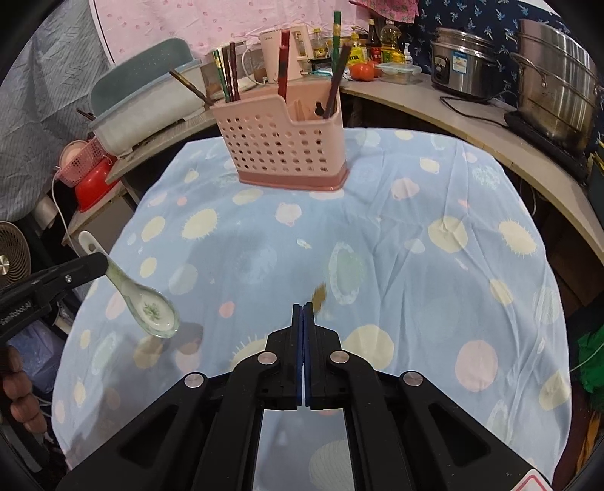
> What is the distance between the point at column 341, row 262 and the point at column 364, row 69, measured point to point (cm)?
Around 79.8 centimetres, point to point.
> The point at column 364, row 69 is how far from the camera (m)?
Maybe 0.629 metres.
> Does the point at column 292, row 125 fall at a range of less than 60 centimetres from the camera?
yes
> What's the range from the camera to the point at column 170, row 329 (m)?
It's about 0.177 metres away.
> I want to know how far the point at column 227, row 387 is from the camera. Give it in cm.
The depth is 6.1 centimetres.
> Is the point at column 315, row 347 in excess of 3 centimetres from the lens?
yes
